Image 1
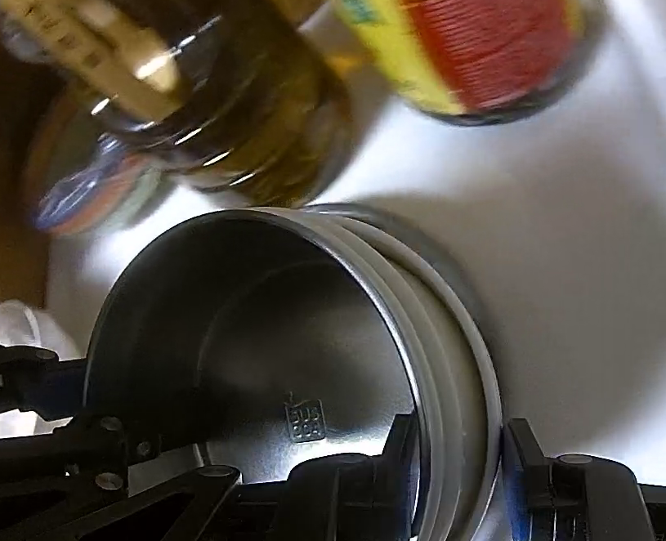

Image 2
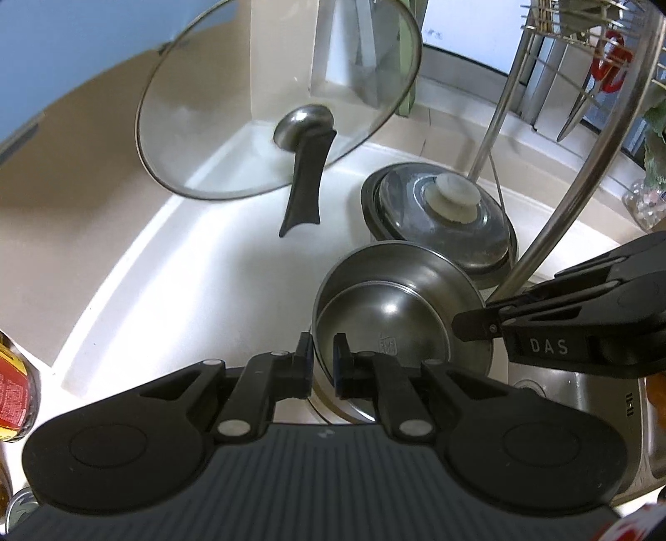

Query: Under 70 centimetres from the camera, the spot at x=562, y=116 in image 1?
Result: yep
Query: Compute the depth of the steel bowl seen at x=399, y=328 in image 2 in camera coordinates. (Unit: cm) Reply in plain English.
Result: Roughly 19.4 centimetres from the viewpoint.
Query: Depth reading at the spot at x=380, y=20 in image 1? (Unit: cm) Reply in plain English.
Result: Somewhere near 24.3 centimetres.
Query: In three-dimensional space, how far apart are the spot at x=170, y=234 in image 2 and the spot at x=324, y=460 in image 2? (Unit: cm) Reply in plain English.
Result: Somewhere around 36.0 centimetres.
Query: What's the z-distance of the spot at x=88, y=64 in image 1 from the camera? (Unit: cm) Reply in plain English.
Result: I'd estimate 22.8 centimetres.
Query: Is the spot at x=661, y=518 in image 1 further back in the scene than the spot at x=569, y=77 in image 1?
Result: nope
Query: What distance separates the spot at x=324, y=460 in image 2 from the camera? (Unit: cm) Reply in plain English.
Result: Its depth is about 4.9 centimetres.
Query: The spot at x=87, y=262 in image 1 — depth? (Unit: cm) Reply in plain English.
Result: 43.8 centimetres or so.
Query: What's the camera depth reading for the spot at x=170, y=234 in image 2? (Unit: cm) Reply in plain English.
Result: Roughly 34.6 centimetres from the viewpoint.
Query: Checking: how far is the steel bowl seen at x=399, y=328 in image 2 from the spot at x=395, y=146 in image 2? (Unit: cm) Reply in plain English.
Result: About 36.2 centimetres, straight-line.
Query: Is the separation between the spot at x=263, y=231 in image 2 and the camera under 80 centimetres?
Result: yep
